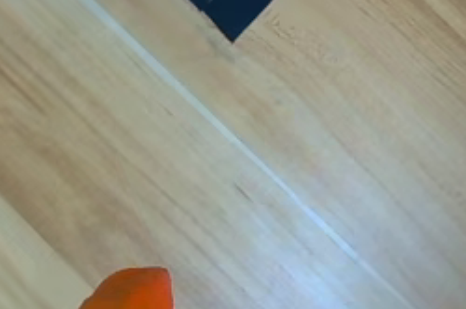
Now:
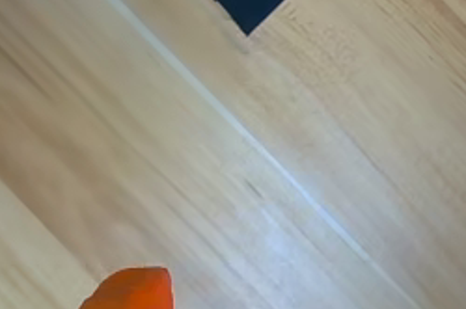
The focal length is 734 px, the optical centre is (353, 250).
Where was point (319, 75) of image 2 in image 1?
[303, 77]
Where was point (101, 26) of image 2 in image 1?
[92, 41]
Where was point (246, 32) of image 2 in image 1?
[231, 39]
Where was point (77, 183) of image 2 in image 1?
[72, 194]
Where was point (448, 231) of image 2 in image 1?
[436, 227]
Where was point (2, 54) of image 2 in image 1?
out of view
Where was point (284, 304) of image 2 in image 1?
[275, 306]
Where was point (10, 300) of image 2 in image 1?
out of view
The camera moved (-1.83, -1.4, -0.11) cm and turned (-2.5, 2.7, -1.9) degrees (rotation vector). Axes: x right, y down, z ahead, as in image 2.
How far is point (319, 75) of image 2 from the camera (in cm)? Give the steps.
Match in image 1: (303, 77)
Lens distortion: small
Corrected for the turn = (303, 77) rotated by (2.5, -2.7, 1.9) degrees = (274, 40)
Parallax in x = 274 - 319 = -45 px
Pixels from centre = 274 - 353 = -79 px
Depth = (focal length * move right - pixels from centre * move ahead) / parallax = (734 * (-1.83) - (-79) * (-0.11)) / (-45) = (-1343.22 - 8.69) / (-45) = -1351.91 / (-45) = 30.0 cm
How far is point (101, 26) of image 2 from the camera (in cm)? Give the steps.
Match in image 1: (92, 41)
Lens distortion: small
Corrected for the turn = (92, 41) rotated by (2.5, -2.7, 1.9) degrees = (56, -8)
Parallax in x = 56 - 101 = -45 px
Pixels from centre = 56 - 353 = -297 px
Depth = (focal length * move right - pixels from centre * move ahead) / parallax = (734 * (-1.83) - (-297) * (-0.11)) / (-45) = (-1343.22 - 32.67) / (-45) = -1375.89 / (-45) = 30.6 cm
